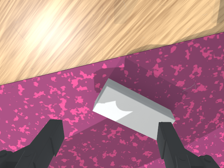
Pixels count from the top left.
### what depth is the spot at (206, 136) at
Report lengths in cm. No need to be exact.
23 cm.

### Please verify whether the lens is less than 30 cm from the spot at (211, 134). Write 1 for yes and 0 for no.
1

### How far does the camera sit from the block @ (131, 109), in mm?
190 mm.

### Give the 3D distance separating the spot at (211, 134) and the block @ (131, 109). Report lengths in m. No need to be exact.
0.13 m.

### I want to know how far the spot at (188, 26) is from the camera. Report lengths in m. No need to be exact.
0.17 m.

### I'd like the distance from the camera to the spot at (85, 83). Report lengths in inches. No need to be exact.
8 in.

